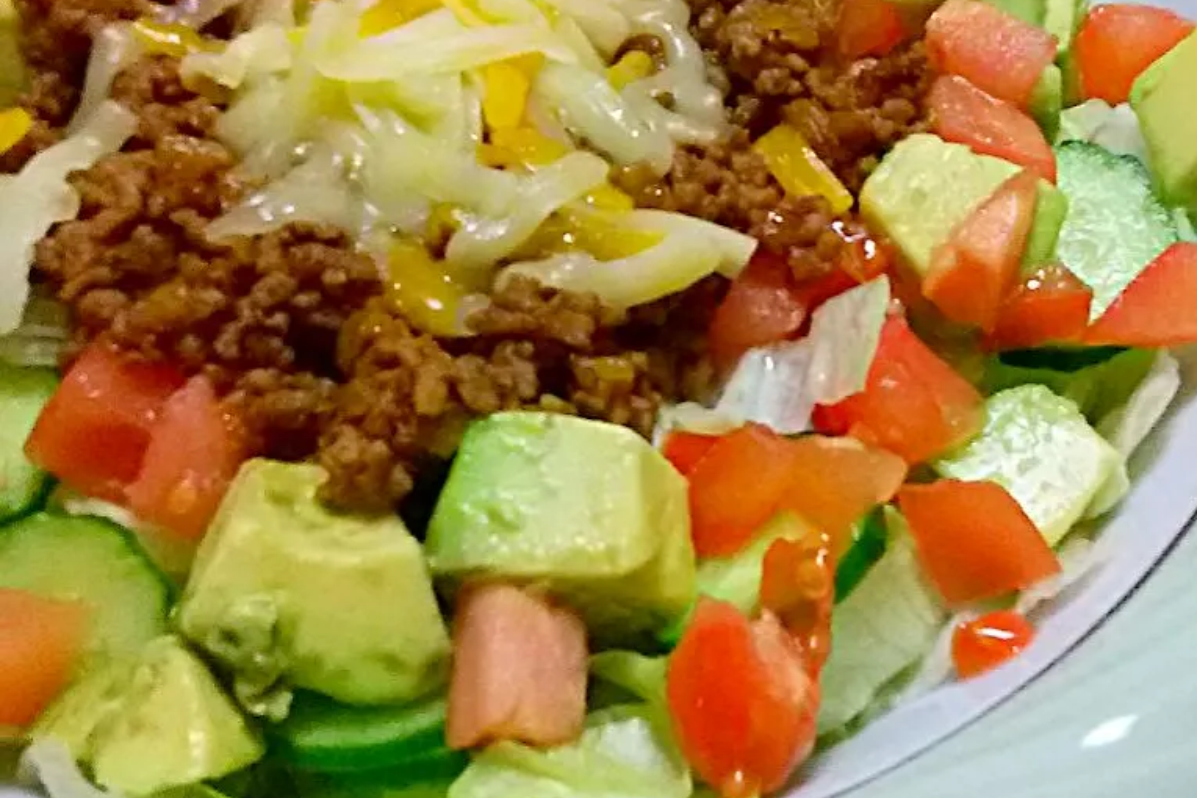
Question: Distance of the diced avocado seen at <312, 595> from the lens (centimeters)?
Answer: The camera is 41.4 centimeters from the diced avocado seen at <312, 595>.

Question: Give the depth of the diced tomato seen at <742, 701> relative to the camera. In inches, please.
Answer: It's about 16.3 inches away.

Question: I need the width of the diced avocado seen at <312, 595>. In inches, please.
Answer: I'd estimate 1.2 inches.

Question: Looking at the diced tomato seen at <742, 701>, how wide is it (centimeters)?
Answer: 1.9 centimeters

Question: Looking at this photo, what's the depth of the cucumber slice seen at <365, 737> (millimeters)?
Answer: Approximately 420 millimeters.

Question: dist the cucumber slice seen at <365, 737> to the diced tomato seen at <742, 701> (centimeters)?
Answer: Looks like 5.1 centimeters.

